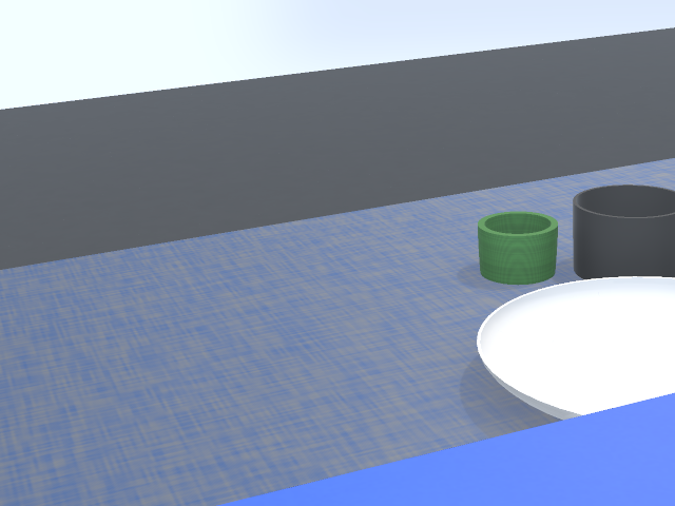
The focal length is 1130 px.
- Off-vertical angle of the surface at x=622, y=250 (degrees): 1 degree
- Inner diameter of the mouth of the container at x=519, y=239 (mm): 42 mm
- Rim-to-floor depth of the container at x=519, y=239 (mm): 27 mm
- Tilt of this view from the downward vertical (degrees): 71 degrees
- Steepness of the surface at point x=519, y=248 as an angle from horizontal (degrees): 88 degrees
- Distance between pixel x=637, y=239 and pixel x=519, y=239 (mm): 71 mm
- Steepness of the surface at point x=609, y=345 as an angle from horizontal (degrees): 0 degrees
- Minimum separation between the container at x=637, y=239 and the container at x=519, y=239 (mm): 10 mm
